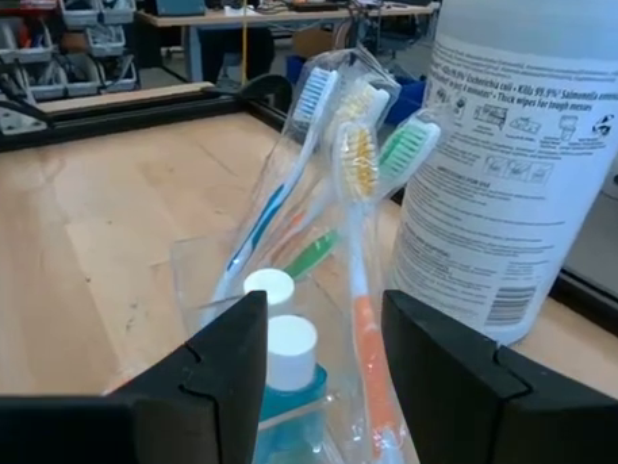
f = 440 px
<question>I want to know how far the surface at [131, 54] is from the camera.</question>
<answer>198.8 cm</answer>
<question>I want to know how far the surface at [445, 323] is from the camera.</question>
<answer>8.6 cm</answer>
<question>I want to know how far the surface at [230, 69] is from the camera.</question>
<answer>258.1 cm</answer>
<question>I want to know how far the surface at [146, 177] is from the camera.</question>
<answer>47.5 cm</answer>
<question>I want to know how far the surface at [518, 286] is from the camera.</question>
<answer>26.8 cm</answer>
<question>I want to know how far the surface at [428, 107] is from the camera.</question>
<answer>25.4 cm</answer>
